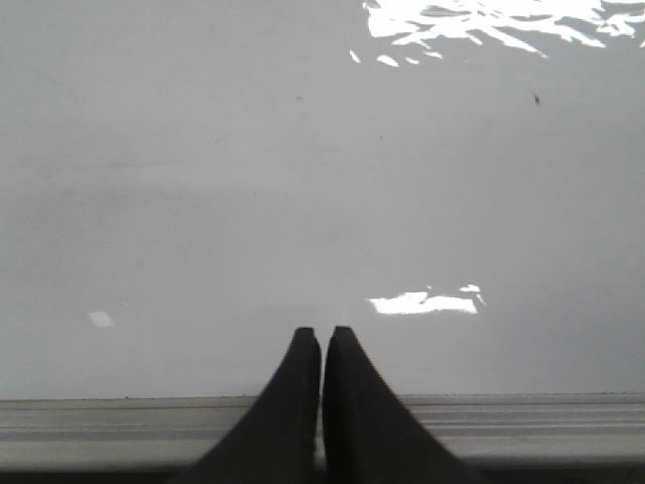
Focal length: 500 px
Distance of the spot at pixel (604,466) from the lens?
1) 262 millimetres
2) 144 millimetres
3) 79 millimetres
4) 44 millimetres
2)
Say whether the spot at pixel (315,283) is located less than 400 millimetres from the camera that shot this.
1) No
2) Yes
2)
What's the length of the vector from the spot at pixel (545,343) to the spot at pixel (604,466)?
1) 37 millimetres
2) 20 millimetres
1)
For this image, is the spot at pixel (561,355) less than 360 millimetres away from the camera?
1) No
2) Yes
2)
